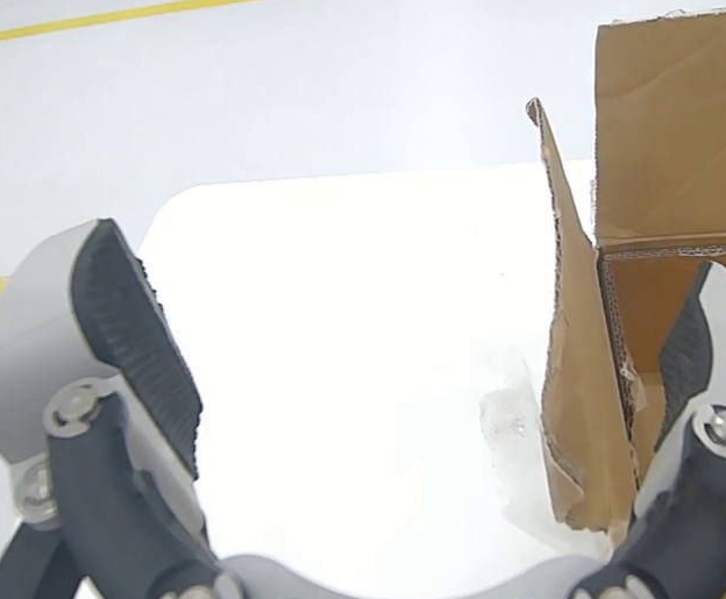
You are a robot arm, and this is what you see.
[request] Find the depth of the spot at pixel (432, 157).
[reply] about 146.4 centimetres
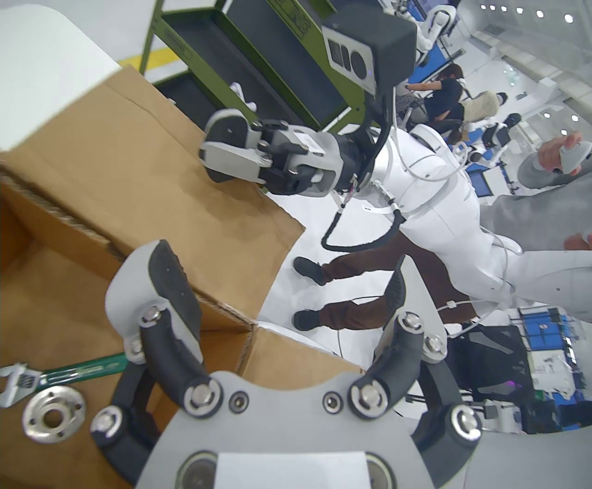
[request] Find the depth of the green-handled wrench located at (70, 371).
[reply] about 21.9 centimetres
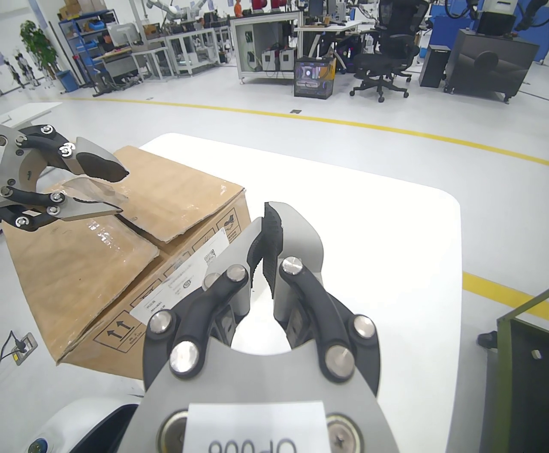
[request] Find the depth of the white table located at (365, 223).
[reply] about 41.2 centimetres
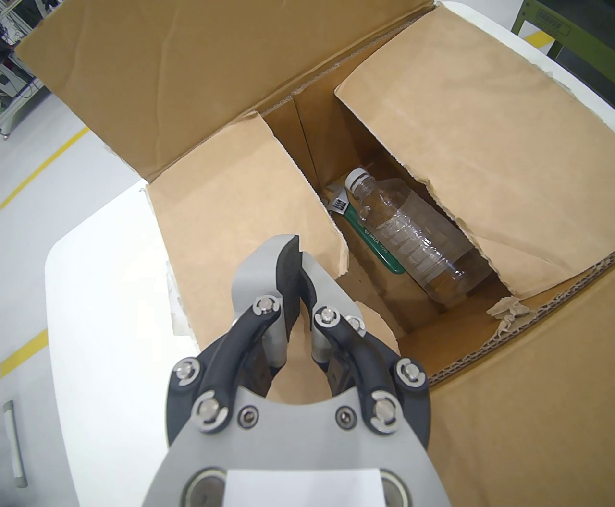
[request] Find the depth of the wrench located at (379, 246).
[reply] about 28.6 centimetres
